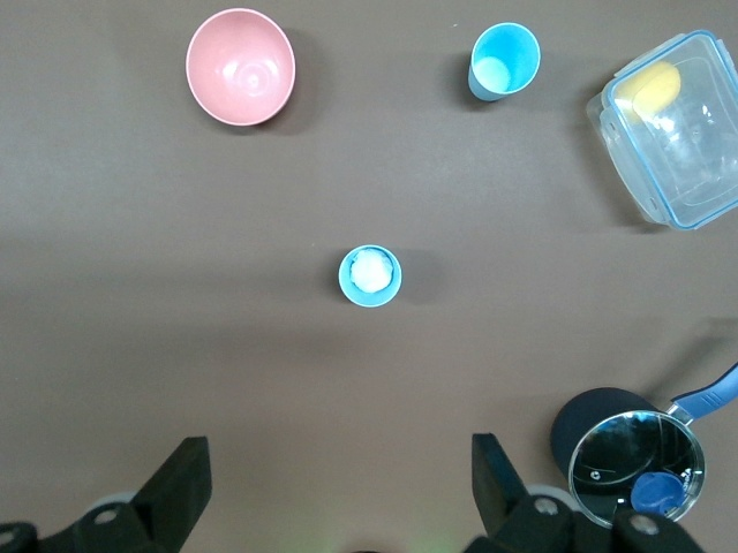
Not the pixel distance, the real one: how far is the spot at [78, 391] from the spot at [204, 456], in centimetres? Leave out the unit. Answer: 66.3
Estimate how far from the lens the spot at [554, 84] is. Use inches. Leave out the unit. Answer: 22.4
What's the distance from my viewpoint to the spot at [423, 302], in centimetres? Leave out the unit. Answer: 62.6
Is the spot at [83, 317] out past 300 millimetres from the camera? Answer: yes
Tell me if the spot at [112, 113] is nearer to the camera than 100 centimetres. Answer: yes
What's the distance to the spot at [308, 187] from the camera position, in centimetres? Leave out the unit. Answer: 60.6
